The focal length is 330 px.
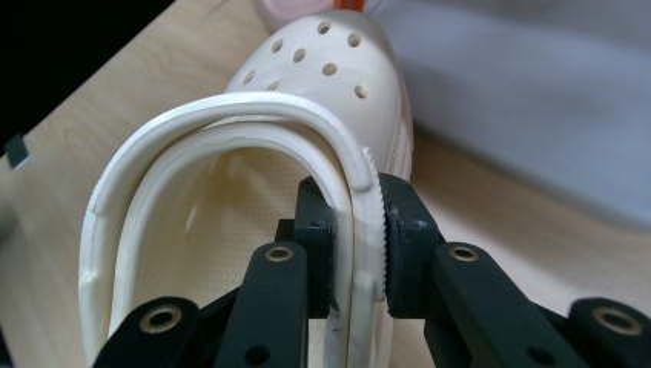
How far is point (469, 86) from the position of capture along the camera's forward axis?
0.711ft

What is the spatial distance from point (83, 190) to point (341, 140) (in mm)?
294

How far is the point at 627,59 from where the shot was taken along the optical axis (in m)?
0.194

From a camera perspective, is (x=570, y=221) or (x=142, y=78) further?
(x=142, y=78)

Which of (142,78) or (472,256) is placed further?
(142,78)

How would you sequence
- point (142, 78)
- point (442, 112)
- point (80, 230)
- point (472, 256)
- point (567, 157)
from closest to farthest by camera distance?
point (472, 256) → point (567, 157) → point (442, 112) → point (80, 230) → point (142, 78)

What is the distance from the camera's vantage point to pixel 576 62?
20.3cm

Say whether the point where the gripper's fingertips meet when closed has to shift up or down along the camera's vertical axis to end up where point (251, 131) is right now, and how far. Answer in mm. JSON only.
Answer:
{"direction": "up", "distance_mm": 21}

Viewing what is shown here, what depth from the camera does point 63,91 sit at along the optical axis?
384 mm

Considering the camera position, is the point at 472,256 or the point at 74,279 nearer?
the point at 472,256

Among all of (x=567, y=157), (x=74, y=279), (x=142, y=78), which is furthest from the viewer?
(x=142, y=78)

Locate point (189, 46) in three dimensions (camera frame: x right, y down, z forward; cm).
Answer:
(-14.0, -14.2, 34.3)

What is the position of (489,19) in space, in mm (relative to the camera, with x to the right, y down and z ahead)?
(119, -119, 239)

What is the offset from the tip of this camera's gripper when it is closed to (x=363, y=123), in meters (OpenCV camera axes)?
(0.006, -0.031, 0.021)

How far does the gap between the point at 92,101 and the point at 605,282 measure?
1.446ft

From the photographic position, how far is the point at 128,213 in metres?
0.095

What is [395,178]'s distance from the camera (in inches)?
4.32

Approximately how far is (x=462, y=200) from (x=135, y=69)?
348 mm

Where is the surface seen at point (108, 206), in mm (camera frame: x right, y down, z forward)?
(-59, 6, 90)

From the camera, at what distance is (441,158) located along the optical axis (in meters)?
0.208

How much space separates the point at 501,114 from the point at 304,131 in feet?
0.526

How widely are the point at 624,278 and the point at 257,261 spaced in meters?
0.178

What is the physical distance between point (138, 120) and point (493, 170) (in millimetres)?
301

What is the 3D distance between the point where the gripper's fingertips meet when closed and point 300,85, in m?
0.063

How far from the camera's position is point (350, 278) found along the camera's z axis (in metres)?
0.083

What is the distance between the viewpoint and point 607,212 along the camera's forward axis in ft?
0.536

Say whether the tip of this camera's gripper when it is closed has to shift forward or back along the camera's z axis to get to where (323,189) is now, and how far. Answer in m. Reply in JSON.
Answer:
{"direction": "back", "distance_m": 0.025}
